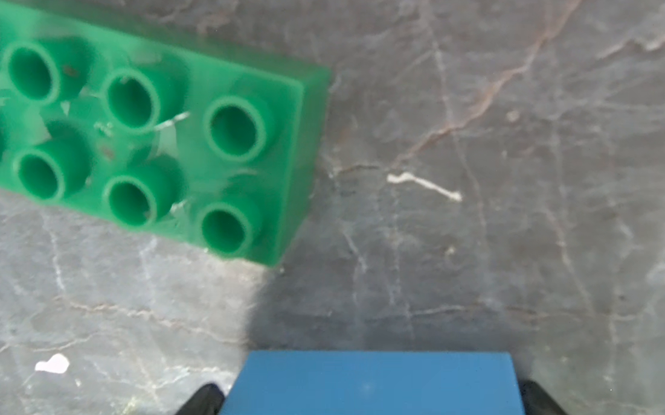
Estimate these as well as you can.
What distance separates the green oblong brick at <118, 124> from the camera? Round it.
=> 6cm
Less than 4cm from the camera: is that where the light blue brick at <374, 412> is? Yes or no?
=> No
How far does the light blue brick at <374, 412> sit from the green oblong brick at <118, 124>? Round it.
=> 7cm
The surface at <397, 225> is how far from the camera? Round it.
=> 9cm
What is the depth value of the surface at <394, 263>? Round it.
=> 9cm
